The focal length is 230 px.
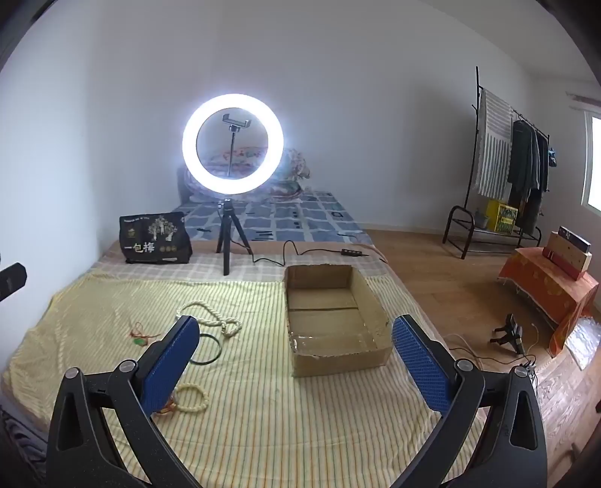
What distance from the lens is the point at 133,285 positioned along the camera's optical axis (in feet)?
1.609

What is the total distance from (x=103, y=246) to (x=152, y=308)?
0.425m

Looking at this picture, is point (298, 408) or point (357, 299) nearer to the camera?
point (298, 408)

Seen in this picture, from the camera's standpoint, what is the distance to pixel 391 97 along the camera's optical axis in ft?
4.802

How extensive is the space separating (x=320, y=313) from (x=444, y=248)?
173.2 cm

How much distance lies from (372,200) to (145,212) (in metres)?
1.672

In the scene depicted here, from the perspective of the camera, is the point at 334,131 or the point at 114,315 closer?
the point at 114,315

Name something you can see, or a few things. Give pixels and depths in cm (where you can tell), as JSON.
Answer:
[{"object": "lit ring light", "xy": [233, 145]}, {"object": "open cardboard box", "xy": [334, 356], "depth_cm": 30.0}, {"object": "black printed bag", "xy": [155, 238], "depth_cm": 59.2}]

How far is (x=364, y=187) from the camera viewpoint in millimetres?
1811

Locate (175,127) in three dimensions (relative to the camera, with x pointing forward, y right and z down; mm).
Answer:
(1054, -686, -700)

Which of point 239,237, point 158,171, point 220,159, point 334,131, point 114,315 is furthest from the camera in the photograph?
point 334,131

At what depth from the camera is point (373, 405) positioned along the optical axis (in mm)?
275

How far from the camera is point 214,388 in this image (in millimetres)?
293

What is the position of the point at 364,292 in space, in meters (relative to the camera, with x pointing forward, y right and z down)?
(0.472, 0.146, 0.092)

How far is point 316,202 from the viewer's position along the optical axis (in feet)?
4.785

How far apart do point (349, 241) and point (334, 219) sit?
299 millimetres

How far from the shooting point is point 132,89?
1.901ft

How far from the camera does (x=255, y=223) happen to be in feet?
3.305
